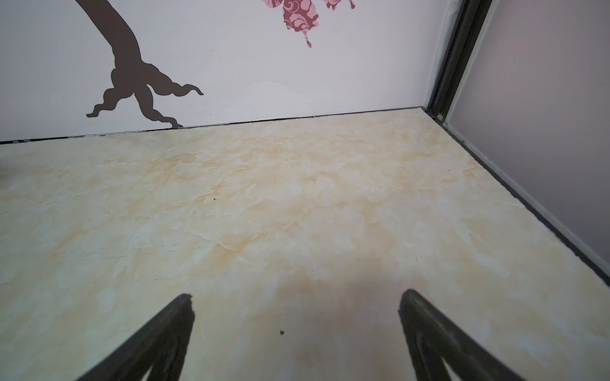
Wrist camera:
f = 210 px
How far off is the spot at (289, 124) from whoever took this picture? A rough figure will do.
41 cm
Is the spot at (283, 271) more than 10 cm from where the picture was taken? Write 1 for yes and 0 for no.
1
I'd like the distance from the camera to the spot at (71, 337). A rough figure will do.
18 cm
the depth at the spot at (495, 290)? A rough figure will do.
18 cm
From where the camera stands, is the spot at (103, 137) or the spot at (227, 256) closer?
the spot at (227, 256)
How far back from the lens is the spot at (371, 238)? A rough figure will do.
22 cm
